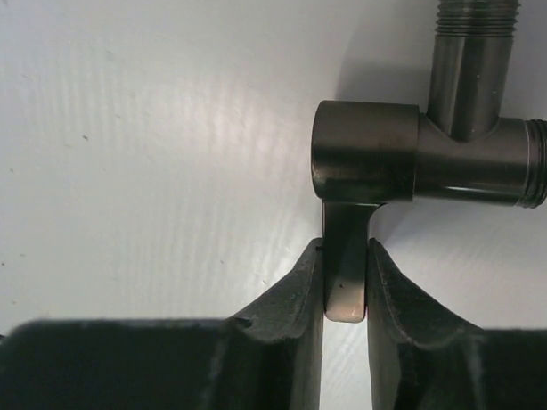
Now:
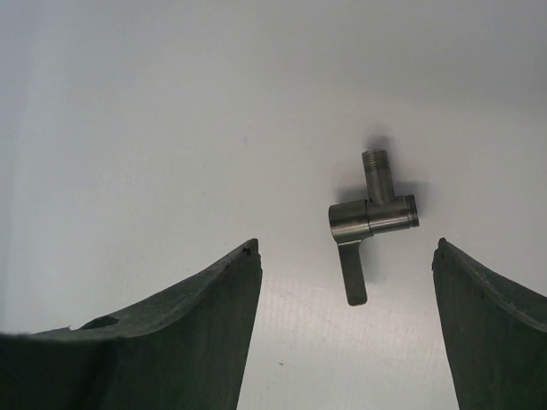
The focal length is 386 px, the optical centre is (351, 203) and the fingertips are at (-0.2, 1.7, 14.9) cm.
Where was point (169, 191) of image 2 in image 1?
out of view
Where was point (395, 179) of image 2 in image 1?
[508, 73]
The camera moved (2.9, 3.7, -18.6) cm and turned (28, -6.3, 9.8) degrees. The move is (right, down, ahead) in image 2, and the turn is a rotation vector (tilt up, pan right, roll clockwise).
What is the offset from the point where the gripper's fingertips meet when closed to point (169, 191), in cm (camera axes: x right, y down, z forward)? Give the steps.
Match in image 1: out of view, so can't triangulate
Depth by eye ≈ 34.1 cm
Right of the camera = (x - centre x) * depth / focal length = (169 - 351) * 34.1 / 386 = -16.1 cm
Down from the camera = (y - centre y) * depth / focal length = (191 - 203) * 34.1 / 386 = -1.1 cm
From the fingertips = (right, down, depth) - fingertips = (-16.1, -1.1, 34.1) - (-0.2, 1.7, 14.9) = (-15.9, -2.8, 19.2) cm
Between the fingers? no
